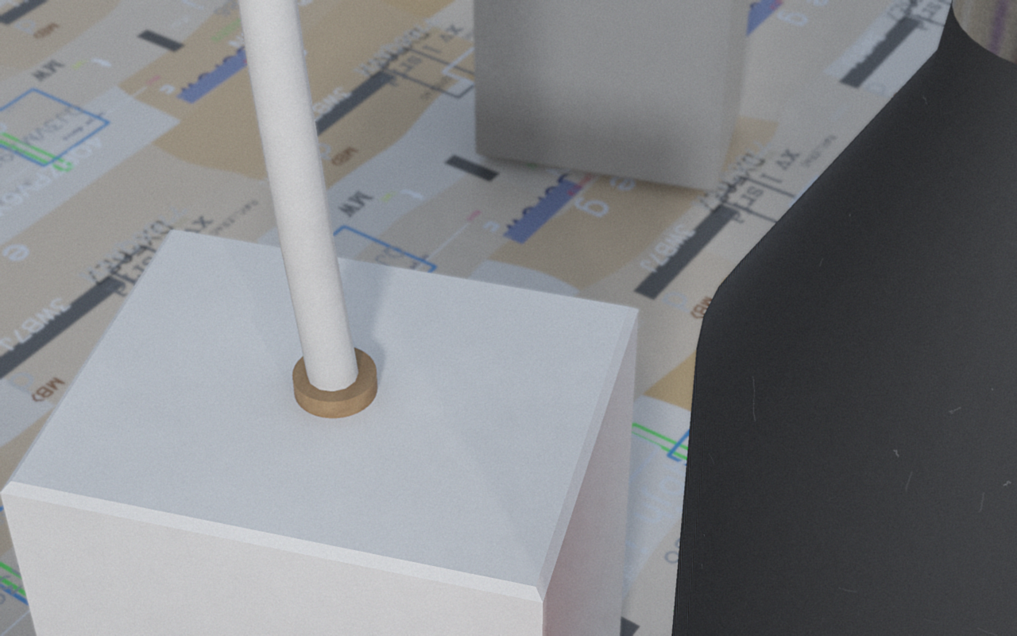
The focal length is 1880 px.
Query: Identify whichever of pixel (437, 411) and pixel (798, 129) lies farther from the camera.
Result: The farther one is pixel (798, 129).
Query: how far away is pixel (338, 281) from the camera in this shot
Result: Depth: 39.3 centimeters.
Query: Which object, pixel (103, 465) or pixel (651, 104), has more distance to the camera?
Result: Pixel (651, 104) sits farther back.
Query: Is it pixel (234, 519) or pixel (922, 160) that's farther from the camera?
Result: Probably pixel (234, 519).
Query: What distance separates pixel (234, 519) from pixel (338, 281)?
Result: Straight line: 5.4 centimeters.
